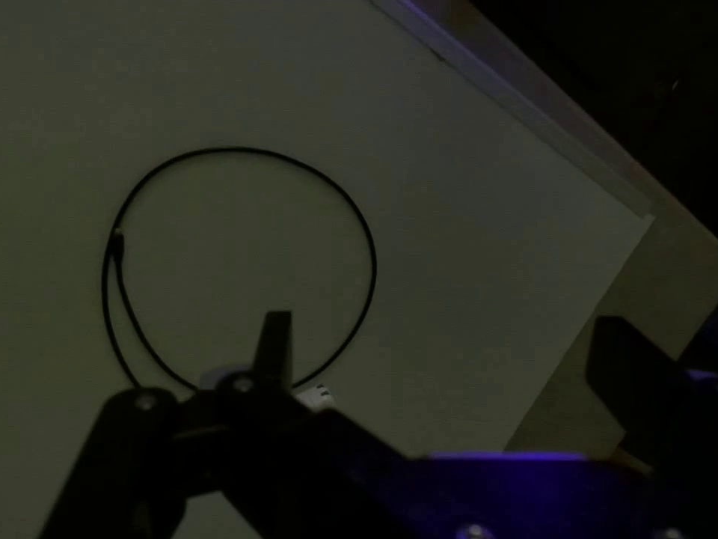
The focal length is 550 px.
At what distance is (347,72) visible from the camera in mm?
422

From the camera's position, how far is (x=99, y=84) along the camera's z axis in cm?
36.9

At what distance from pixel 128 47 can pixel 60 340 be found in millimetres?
218

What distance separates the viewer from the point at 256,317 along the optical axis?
45.4cm

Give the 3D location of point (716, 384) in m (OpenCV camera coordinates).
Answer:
(0.076, 0.025, 0.119)

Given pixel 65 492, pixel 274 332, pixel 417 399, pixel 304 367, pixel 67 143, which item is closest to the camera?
pixel 65 492

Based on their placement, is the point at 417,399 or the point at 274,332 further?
the point at 417,399

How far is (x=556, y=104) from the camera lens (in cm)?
50.0

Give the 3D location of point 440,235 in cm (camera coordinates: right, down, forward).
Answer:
(7.2, -3.0, 49.2)

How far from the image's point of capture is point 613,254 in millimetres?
565

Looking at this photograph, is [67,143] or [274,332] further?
[67,143]

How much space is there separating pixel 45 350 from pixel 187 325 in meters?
0.103

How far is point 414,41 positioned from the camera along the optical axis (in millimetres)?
432

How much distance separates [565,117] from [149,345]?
0.412 metres

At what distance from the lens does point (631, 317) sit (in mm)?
607

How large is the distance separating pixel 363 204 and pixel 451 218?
86mm

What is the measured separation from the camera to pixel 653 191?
0.566 m

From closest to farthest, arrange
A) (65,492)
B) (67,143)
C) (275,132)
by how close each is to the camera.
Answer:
(65,492), (67,143), (275,132)

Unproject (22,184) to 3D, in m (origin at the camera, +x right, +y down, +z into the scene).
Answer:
(-0.229, -0.058, 0.369)

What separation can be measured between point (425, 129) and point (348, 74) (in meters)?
0.080

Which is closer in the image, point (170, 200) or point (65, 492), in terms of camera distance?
point (65, 492)

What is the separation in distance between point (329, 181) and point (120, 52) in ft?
0.568

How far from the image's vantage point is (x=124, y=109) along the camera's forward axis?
1.241 feet
